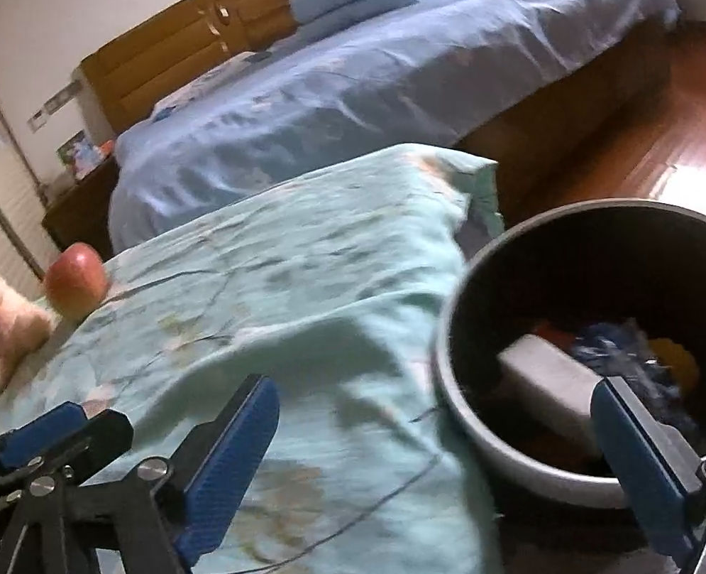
For the point at (245, 445) versus the point at (457, 478), closer to the camera is the point at (245, 445).
The point at (665, 300) lies at roughly 25.8cm from the camera.
The segment joining the point at (699, 483) and the point at (245, 445) has a length of 9.9cm.
In this image, the depth of the point at (286, 295) is roughly 30.6cm.
From the point at (457, 478) to the point at (581, 367) it is 9.6cm.
The range from the camera to the point at (249, 544) is 17.2cm.
